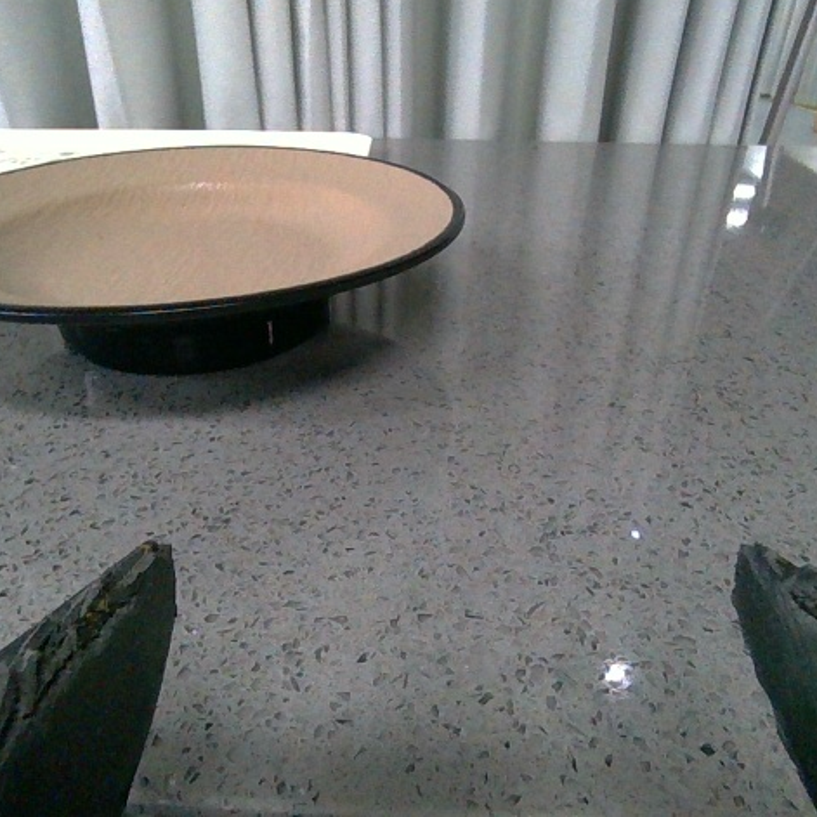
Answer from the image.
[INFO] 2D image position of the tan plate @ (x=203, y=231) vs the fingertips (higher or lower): higher
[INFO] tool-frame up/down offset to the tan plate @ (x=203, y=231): down 2.4 cm
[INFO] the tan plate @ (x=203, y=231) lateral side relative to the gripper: left
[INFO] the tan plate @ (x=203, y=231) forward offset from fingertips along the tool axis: 26.0 cm
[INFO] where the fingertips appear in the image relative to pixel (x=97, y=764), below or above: above
